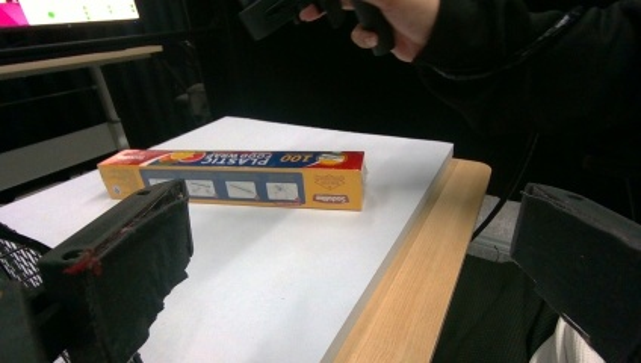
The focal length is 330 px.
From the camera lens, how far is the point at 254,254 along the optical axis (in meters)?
0.323

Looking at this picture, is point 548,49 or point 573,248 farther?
point 548,49

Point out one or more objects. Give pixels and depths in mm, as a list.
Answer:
- box [242, 177]: 387 mm

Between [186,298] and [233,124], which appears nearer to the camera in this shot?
[186,298]

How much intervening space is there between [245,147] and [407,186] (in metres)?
0.301

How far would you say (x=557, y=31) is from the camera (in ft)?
0.914

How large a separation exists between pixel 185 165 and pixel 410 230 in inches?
10.91

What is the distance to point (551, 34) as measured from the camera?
0.918ft

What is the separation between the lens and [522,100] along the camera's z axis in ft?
1.013

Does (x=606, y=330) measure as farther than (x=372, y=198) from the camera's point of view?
No

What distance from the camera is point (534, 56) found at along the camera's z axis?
0.956 feet

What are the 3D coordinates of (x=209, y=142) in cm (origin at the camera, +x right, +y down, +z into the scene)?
(-20.9, -7.3, 61.6)

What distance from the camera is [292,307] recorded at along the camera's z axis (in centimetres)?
26.2

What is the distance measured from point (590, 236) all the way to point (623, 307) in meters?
0.014

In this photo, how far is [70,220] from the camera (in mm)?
406

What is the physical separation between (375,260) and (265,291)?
10.3 centimetres

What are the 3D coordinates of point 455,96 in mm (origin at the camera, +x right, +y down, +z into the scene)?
(136, -87, 330)

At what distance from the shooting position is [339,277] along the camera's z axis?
287 millimetres
